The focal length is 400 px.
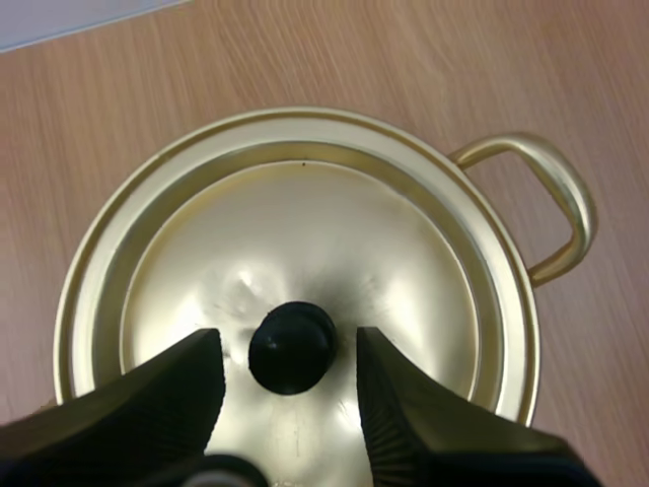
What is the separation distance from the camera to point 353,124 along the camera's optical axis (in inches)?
5.78

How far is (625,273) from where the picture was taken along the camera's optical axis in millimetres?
206

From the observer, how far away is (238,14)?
225 millimetres

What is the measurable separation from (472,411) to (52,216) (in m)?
0.240

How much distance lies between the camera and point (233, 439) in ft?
0.462

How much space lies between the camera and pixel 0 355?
0.702ft

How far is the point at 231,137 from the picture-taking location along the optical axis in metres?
0.148

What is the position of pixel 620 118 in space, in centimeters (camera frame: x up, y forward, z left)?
(6.8, 21.4, -15.8)

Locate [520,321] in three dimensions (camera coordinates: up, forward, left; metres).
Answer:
(-0.027, 0.135, -0.065)

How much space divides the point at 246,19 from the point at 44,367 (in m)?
0.224

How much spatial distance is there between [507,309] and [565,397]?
0.104 m

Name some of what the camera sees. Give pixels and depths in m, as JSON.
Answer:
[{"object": "black knob", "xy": [293, 351], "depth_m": 0.114}, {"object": "gold pot", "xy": [90, 266], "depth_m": 0.146}]

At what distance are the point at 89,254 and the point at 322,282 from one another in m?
0.088

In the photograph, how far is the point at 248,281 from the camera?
150mm

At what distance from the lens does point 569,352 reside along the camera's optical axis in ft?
0.667

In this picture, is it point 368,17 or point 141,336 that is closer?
point 141,336
